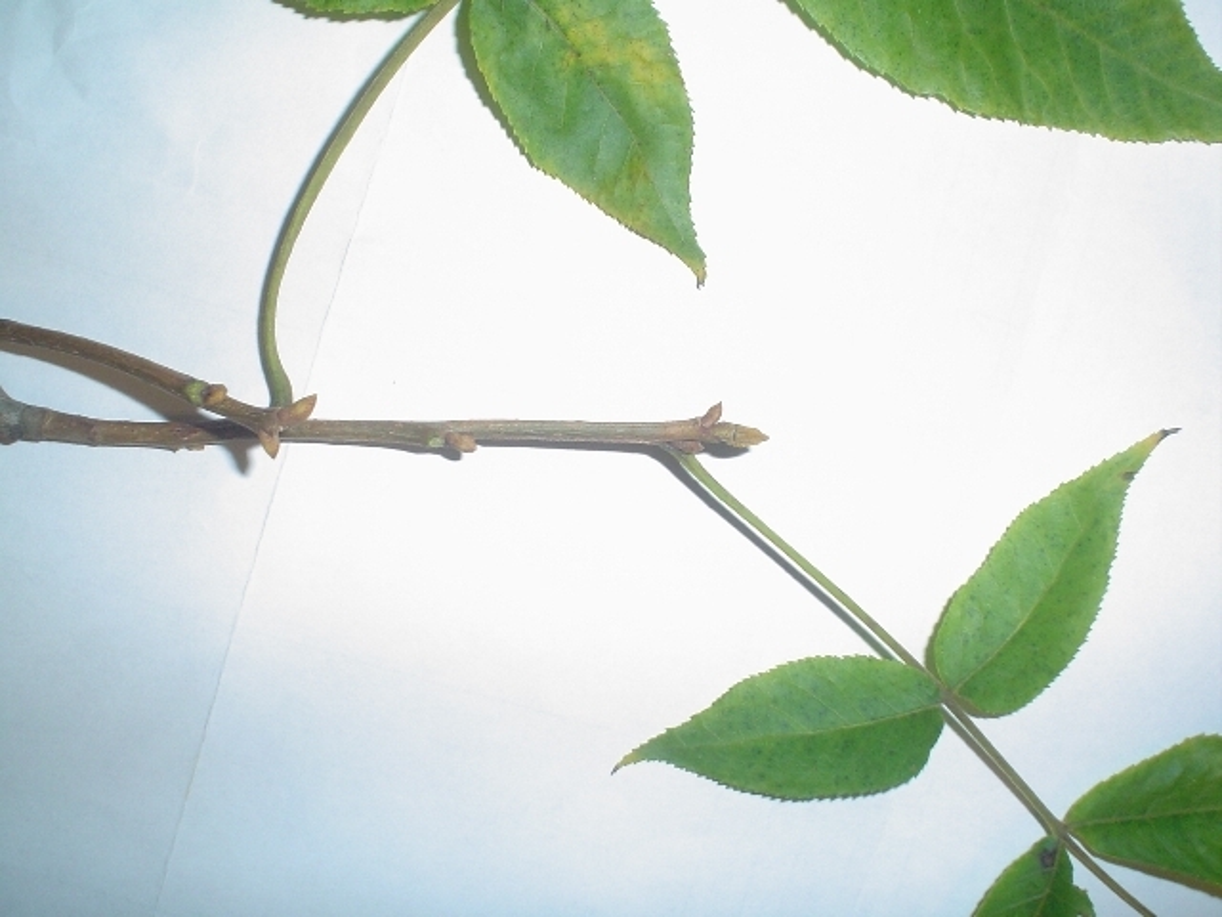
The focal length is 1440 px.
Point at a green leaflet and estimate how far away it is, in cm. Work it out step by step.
Location: (810, 730)
Opposite edges: (615, 768), (940, 715)
Size in the image = √((940 - 615)² + (768 - 715)²) = 329 px
True size ≈ 6.4 cm
Depth = focal length × true size / size in the image = 1440 × 6.4 / 329 = 28.0 cm
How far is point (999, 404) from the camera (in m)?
0.32
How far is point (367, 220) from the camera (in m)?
0.31
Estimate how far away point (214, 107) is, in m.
0.31
